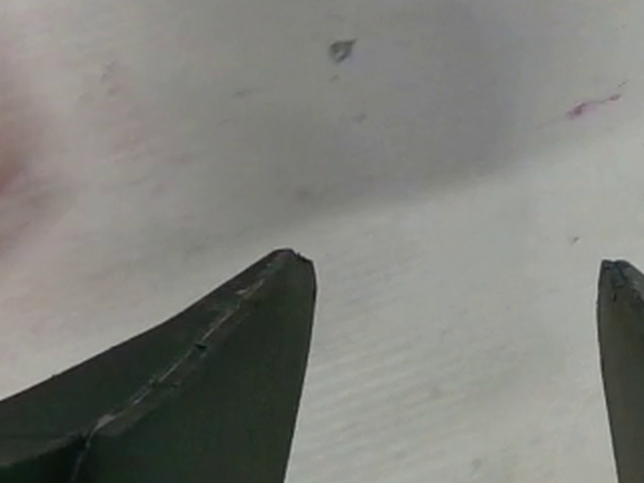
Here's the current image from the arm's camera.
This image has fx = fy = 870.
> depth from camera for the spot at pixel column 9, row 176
From the lens, the spot at pixel column 9, row 176 is about 172 mm away.
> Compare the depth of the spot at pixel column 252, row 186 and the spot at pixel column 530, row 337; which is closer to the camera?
Comparing the spot at pixel column 252, row 186 with the spot at pixel column 530, row 337, the nearer to the camera is the spot at pixel column 252, row 186.
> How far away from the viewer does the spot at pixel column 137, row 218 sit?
Seen from the camera, the spot at pixel column 137, row 218 lies at a depth of 180 mm.
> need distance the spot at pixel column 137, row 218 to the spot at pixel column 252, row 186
A string stretched from the spot at pixel column 137, row 218 to the spot at pixel column 252, row 186 would measure 23 mm.
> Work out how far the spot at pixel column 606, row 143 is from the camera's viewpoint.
Relative to the camera, the spot at pixel column 606, row 143 sits at a depth of 185 mm.
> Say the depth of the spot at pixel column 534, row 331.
Seen from the camera, the spot at pixel column 534, row 331 lies at a depth of 206 mm.
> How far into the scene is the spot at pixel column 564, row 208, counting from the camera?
From the lens, the spot at pixel column 564, row 208 is about 191 mm away.
